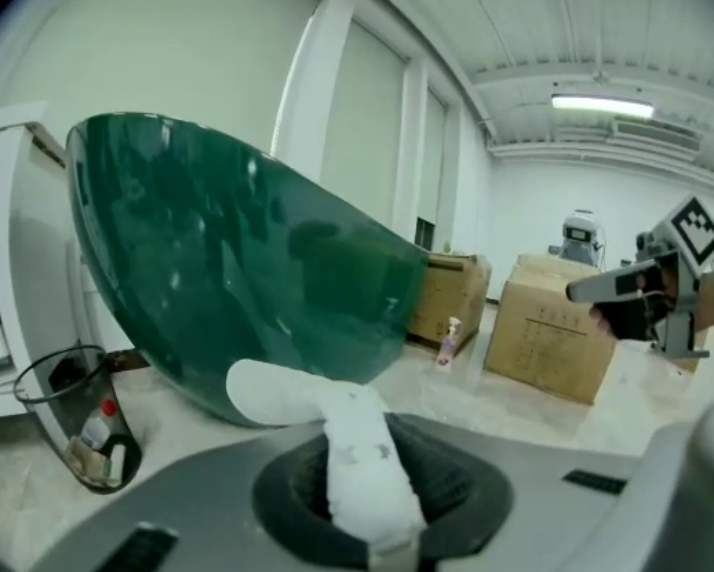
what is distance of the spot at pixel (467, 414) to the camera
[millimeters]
546 millimeters, roughly.

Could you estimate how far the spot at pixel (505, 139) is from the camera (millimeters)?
The camera is 2693 millimeters from the spot at pixel (505, 139).

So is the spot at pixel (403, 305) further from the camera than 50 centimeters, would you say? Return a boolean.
True

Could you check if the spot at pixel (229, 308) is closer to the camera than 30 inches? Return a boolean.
True

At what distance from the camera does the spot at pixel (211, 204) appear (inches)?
9.6 inches, roughly.

